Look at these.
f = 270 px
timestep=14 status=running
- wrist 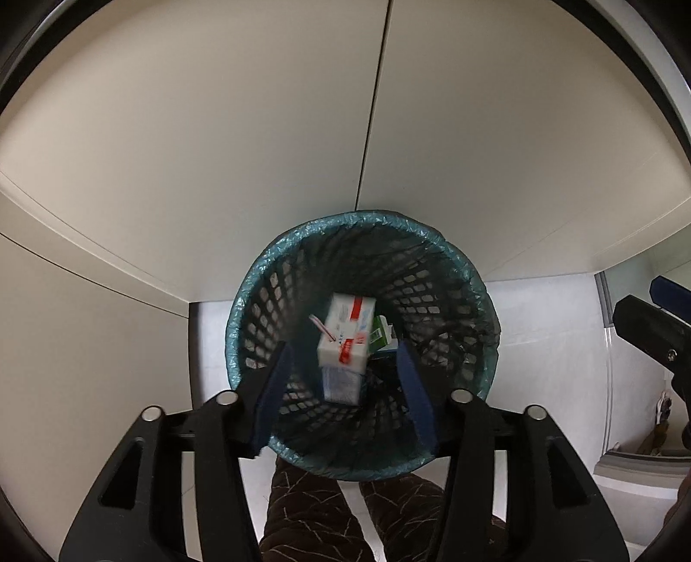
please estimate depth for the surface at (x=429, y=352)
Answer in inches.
14.6

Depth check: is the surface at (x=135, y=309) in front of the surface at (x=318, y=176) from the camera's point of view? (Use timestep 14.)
no

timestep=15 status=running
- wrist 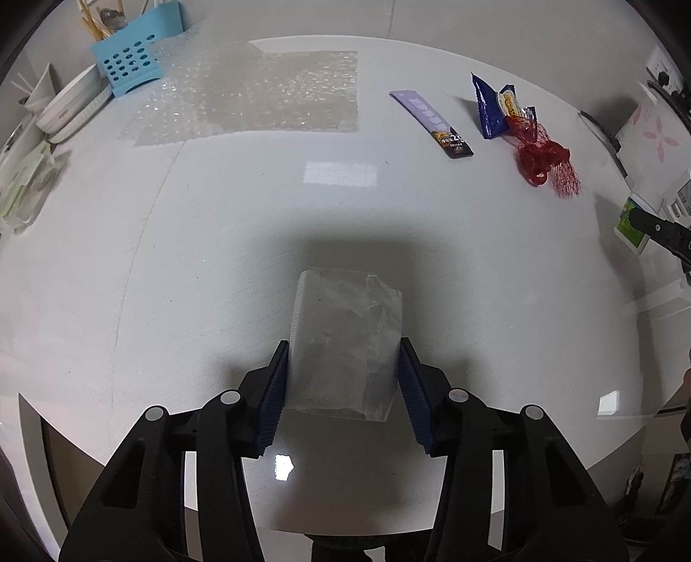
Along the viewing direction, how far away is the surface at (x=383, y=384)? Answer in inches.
4.4

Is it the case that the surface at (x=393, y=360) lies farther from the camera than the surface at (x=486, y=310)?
no

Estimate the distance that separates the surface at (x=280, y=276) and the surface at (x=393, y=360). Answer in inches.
3.0

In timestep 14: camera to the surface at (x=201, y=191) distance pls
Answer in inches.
8.7

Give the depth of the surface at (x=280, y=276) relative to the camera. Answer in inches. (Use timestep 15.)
5.7

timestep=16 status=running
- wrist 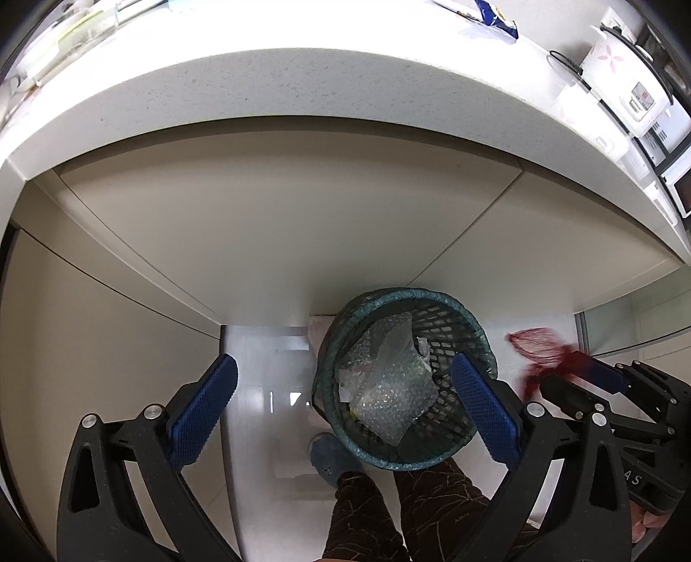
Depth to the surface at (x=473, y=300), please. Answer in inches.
20.5

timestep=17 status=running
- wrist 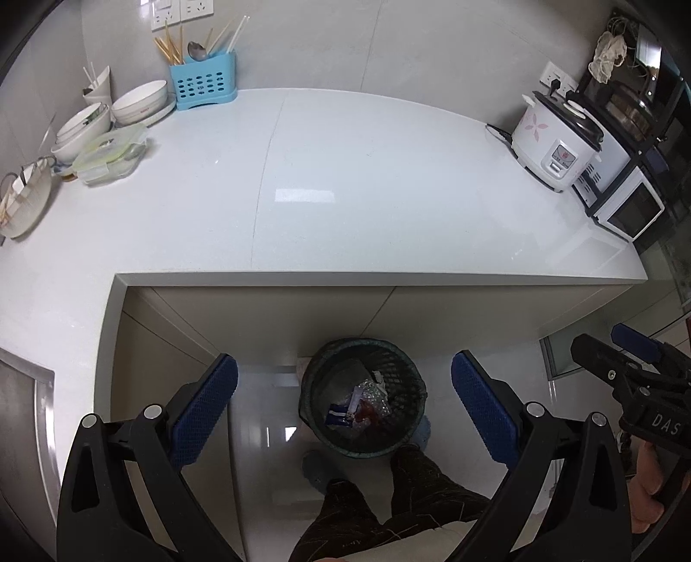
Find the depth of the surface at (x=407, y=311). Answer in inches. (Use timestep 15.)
5.5

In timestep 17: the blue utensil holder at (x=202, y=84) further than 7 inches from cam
yes

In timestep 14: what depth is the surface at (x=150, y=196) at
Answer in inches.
8.2

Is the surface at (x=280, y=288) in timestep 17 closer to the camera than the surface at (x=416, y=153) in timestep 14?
no

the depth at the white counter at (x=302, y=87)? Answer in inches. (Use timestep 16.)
3.6

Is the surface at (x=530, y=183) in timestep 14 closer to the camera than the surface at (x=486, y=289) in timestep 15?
no

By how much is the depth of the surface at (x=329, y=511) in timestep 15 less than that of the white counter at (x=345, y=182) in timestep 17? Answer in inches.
11.3

